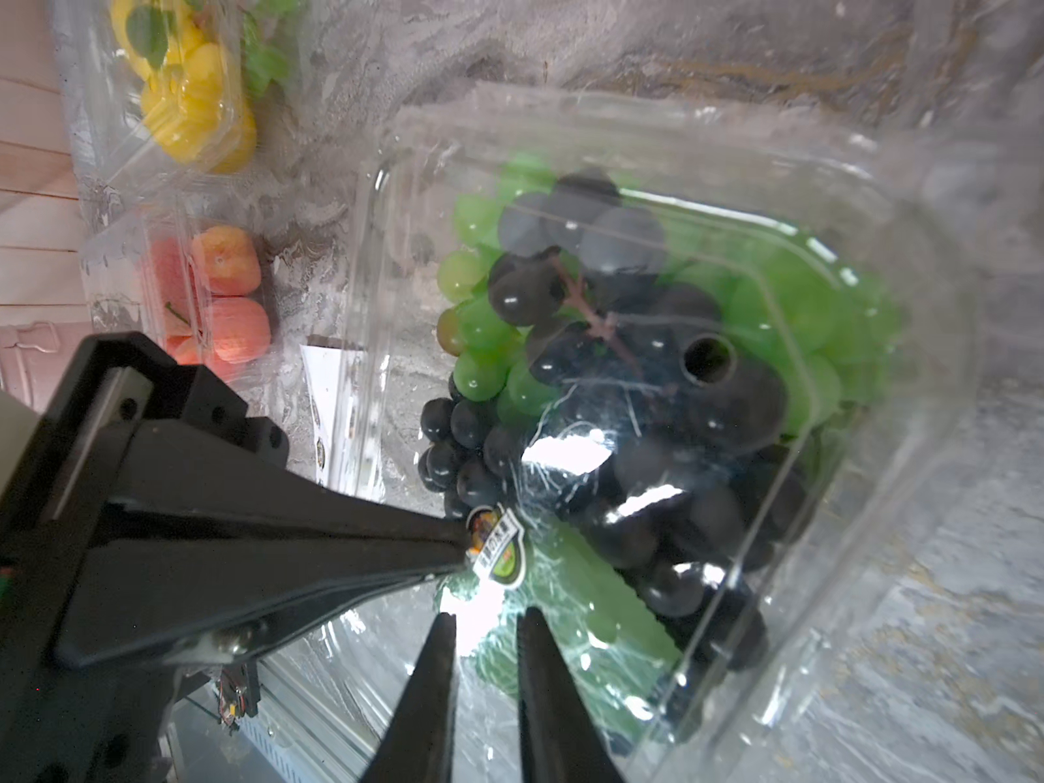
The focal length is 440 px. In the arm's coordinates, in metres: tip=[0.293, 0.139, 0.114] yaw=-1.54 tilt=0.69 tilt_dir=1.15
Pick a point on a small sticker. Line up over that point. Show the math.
Small sticker: at (498, 545)
Where the gripper would land: (645, 483)
Offset right in the picture ≈ -0.018 m
Offset up in the picture ≈ 0.004 m
Picture right, in the arm's axes = (cos(yaw), sin(yaw)) = (cos(-1.54), sin(-1.54)) = (0.031, -1.000)
Picture up, in the arm's axes = (-sin(yaw), cos(yaw)) = (1.000, 0.031)
Move = offset right × picture right + offset up × picture up = -0.018 × (0.031, -1.000) + 0.004 × (1.000, 0.031) = (0.003, 0.018) m
Goal = tip + move = (0.293, 0.139) + (0.003, 0.018) = (0.296, 0.157) m
Distance to move = √(0.003² + 0.018²) = 0.018 m
Already lined up (within 0.02 m)? 0.018 < 0.02, so yes
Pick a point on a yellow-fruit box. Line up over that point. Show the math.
Yellow-fruit box: at (189, 89)
Where the gripper would land: (645, 483)
Offset right in the picture ≈ -0.255 m
Offset up in the picture ≈ 0.177 m
Picture right, in the arm's axes = (cos(yaw), sin(yaw)) = (cos(-1.54), sin(-1.54)) = (0.031, -1.000)
Picture up, in the arm's axes = (-sin(yaw), cos(yaw)) = (1.000, 0.031)
Move = offset right × picture right + offset up × picture up = -0.255 × (0.031, -1.000) + 0.177 × (1.000, 0.031) = (0.169, 0.260) m
Goal = tip + move = (0.293, 0.139) + (0.169, 0.260) = (0.462, 0.399) m
Distance to move = √(0.169² + 0.260²) = 0.310 m
Already lined up (within 0.02 m)? 0.310 ≥ 0.02, so no
